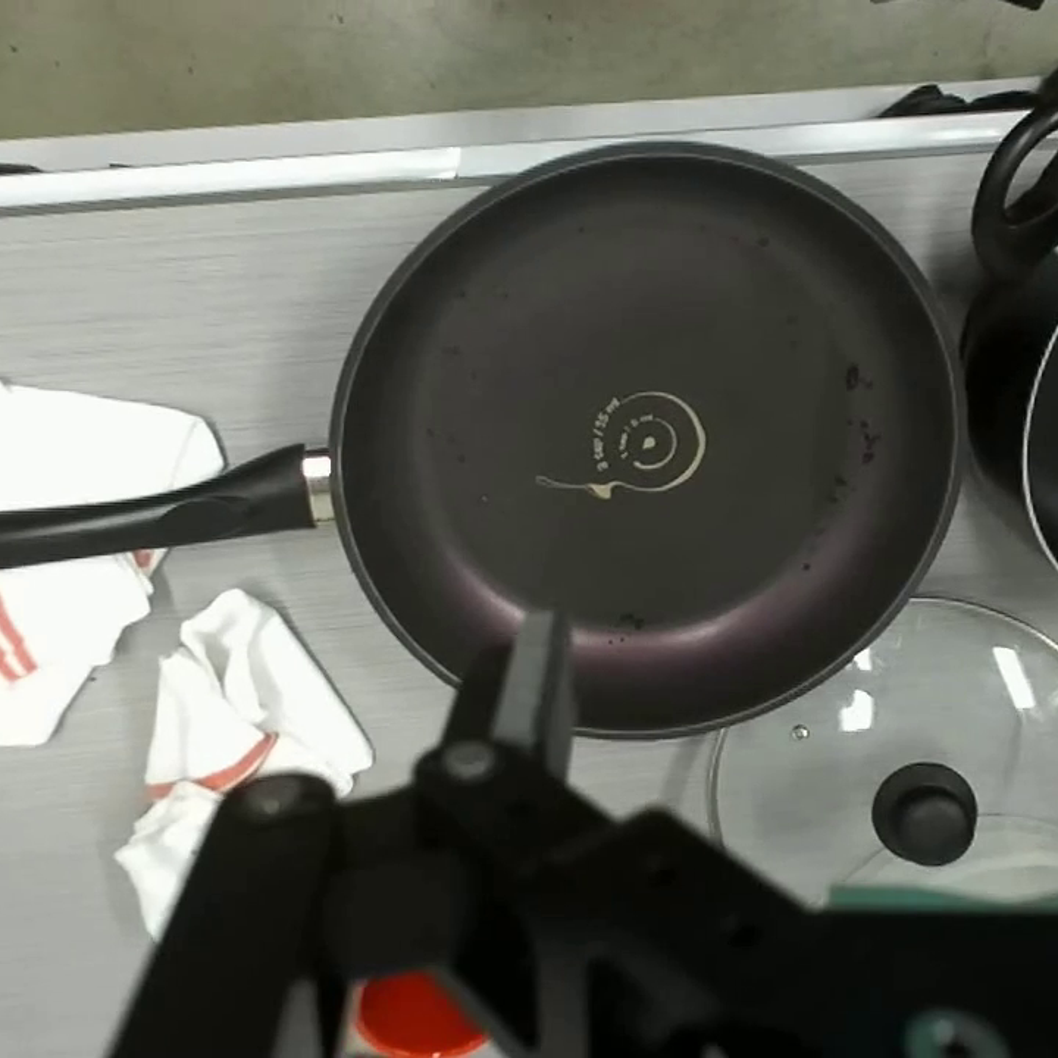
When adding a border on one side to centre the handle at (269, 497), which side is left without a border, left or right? Right.
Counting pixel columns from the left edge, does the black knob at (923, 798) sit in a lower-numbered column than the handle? No.
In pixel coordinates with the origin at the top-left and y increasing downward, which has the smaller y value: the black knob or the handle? The handle.
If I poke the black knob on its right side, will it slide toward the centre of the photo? Yes.
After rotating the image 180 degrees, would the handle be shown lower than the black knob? Yes.
